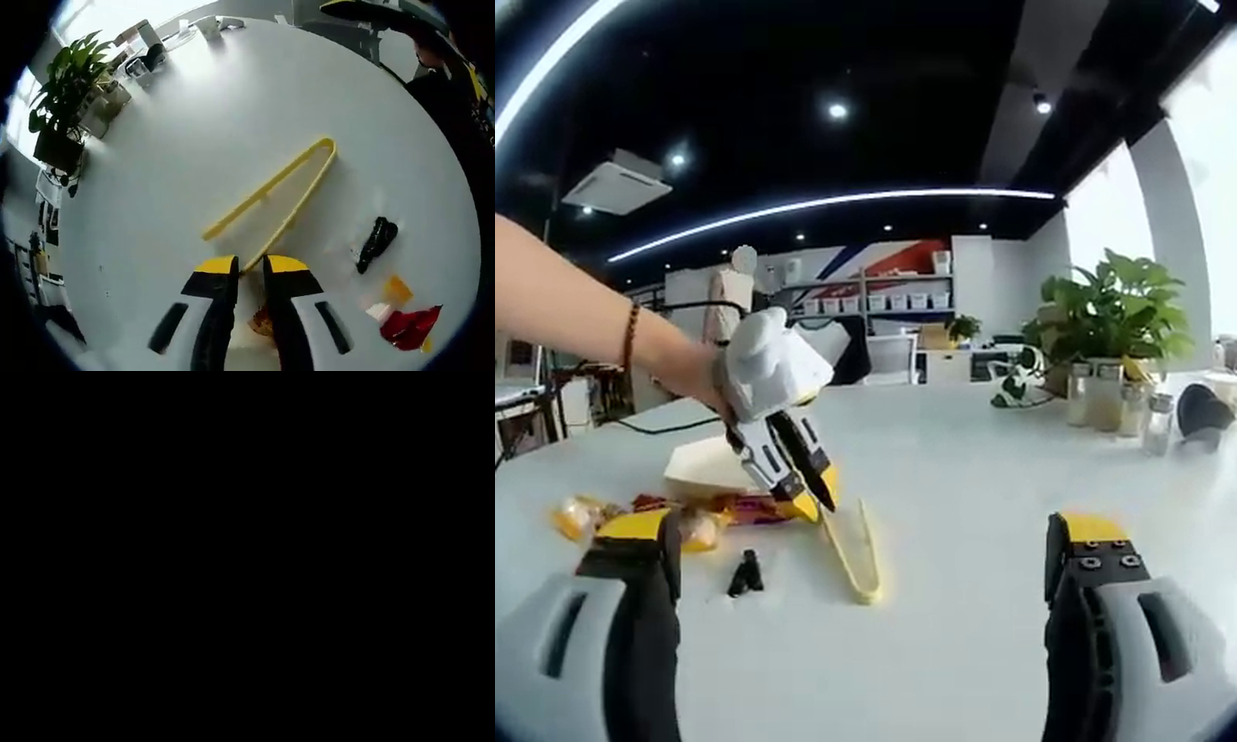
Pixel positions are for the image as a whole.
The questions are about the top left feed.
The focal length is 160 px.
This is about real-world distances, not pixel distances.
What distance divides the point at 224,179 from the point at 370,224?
14.2 centimetres

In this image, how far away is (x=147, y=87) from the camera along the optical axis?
314 millimetres

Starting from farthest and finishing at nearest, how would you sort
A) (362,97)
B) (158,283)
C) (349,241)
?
(362,97), (158,283), (349,241)

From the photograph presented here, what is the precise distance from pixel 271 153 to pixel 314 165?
4.2cm

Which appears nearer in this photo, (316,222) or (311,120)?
(316,222)

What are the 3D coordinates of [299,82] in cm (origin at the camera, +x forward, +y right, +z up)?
(18.4, 6.4, 13.8)

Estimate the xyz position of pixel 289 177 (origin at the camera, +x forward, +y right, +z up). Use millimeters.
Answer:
(141, 33, 5)

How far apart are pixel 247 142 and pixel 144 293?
0.718 ft

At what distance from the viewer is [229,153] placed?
164 millimetres

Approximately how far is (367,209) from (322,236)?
0.049 meters

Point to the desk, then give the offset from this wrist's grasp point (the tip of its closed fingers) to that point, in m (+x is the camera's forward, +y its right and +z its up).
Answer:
(193, 116), offset (0.078, -0.079, 0.144)

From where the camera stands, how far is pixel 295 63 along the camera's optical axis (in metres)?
0.205

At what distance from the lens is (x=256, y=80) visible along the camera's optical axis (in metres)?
0.203

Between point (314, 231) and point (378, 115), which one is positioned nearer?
point (314, 231)

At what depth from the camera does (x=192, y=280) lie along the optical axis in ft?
0.248

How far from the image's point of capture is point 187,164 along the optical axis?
0.173m

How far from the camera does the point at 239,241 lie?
0.430 ft

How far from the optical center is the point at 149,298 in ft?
0.411
